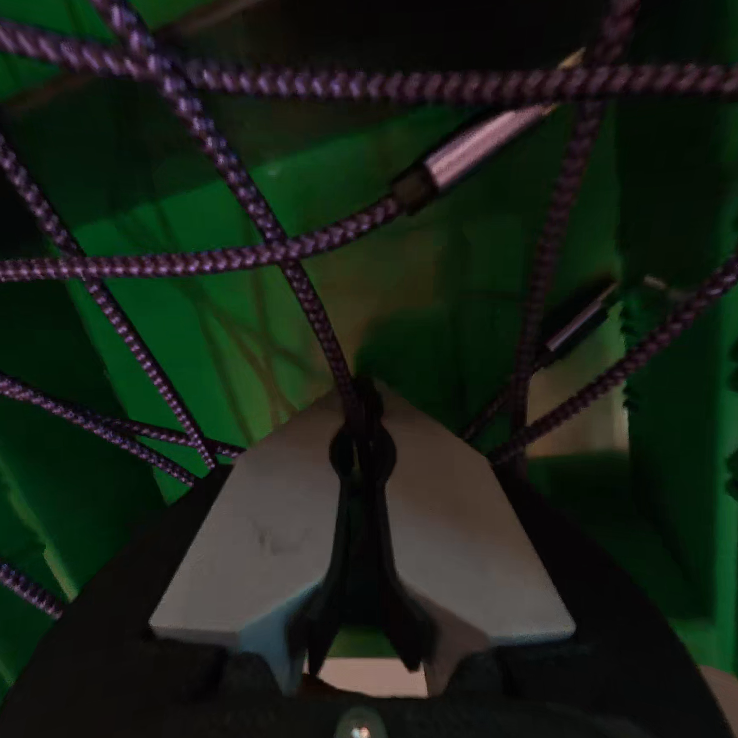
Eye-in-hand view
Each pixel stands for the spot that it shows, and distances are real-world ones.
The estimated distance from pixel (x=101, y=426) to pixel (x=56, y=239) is 0.053 m.
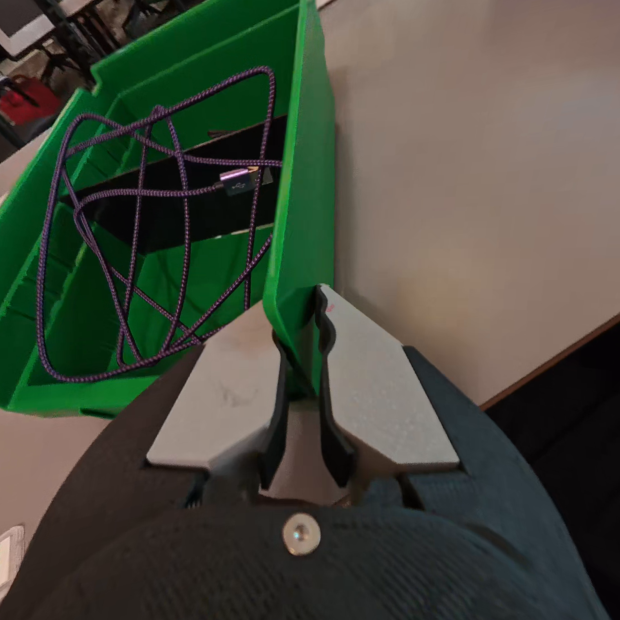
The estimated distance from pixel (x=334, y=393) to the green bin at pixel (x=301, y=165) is 0.102 m.
